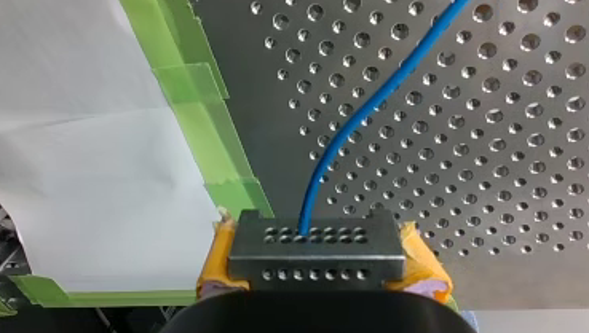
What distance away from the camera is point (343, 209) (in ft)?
1.120

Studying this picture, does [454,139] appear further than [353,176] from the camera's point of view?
No

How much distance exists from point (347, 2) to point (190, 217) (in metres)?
0.217

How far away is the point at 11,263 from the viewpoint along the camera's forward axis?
1.726 ft

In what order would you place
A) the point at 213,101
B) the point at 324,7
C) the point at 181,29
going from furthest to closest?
the point at 213,101 > the point at 181,29 > the point at 324,7

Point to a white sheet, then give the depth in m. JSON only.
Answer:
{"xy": [69, 88], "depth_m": 0.337}

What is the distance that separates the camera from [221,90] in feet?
0.985

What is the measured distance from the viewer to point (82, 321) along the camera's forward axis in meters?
0.811

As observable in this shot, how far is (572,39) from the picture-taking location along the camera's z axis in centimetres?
23.3

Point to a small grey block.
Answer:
(318,244)

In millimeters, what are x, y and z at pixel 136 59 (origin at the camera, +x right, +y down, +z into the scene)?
(-98, -66, 302)

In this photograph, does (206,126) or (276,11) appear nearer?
(276,11)

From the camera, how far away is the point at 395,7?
24.3 cm

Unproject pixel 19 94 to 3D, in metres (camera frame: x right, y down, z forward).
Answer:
(-0.200, -0.052, 0.358)

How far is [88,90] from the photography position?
33.1 cm

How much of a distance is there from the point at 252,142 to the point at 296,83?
0.186 ft

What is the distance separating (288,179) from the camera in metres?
0.335

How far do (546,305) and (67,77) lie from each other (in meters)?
0.379

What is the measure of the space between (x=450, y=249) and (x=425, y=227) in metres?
0.028
